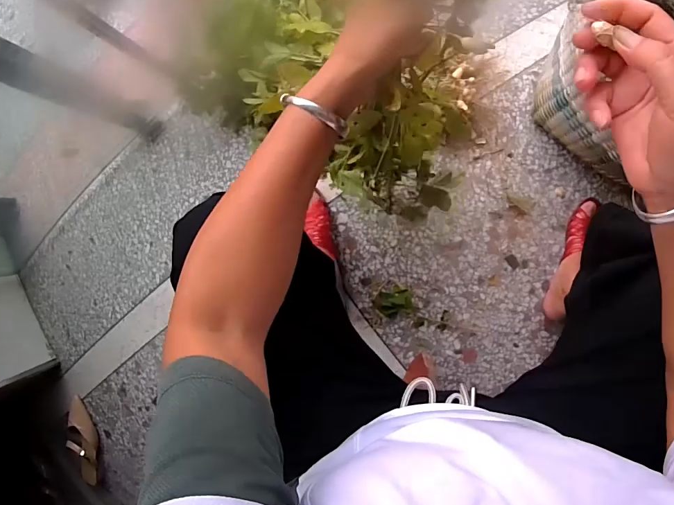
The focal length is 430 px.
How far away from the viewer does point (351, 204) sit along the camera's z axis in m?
0.760

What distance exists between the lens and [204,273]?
27.7 centimetres

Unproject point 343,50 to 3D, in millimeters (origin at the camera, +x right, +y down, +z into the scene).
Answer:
(-1, -145, 286)

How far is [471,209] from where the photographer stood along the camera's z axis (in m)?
0.729

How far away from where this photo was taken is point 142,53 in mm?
754

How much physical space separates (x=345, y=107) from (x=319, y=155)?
0.136 ft

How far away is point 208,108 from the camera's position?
777mm

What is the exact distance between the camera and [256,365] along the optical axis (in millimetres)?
291

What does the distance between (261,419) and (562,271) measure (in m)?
0.601

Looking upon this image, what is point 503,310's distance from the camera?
0.738m

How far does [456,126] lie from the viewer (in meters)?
0.423

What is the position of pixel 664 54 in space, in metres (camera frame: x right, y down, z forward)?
(0.153, -0.093, 0.142)

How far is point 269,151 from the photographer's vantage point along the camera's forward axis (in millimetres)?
284

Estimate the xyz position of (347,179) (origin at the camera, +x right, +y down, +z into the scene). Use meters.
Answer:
(0.011, -0.086, 0.500)
